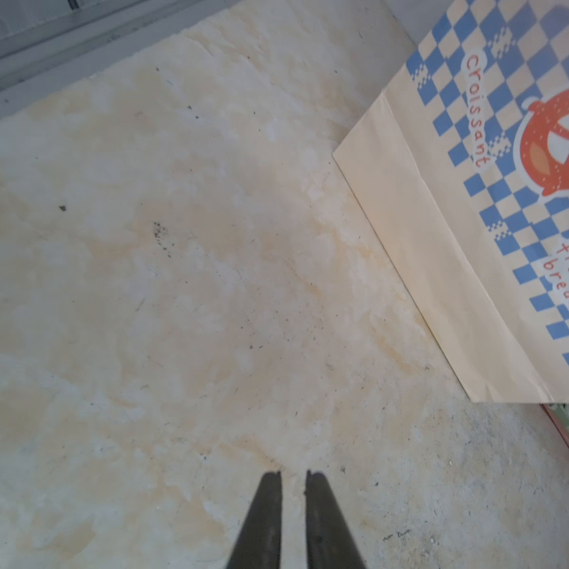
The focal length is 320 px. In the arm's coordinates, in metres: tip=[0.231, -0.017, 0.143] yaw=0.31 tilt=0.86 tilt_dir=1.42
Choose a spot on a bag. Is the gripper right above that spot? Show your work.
Bag: at (534, 159)
Going straight down, the gripper lands at: (195, 438)
Error right in the image ≈ 0.154 m
Error up in the image ≈ 0.148 m
Image right, in the arm's axes = (cos(yaw), sin(yaw)) = (cos(0.31), sin(0.31)) = (0.952, 0.305)
Image up, in the arm's axes = (-sin(yaw), cos(yaw)) = (-0.305, 0.952)
Move = error right · image right + error up · image up = 0.154 · (0.952, 0.305) + 0.148 · (-0.305, 0.952) = (0.101, 0.188) m
Target = tip + move = (0.231, -0.017) + (0.101, 0.188) = (0.332, 0.171) m
Distance to move = √(0.101² + 0.188²) = 0.213 m
Lined up (within 0.02 m)? 0.213 ≥ 0.02, so no
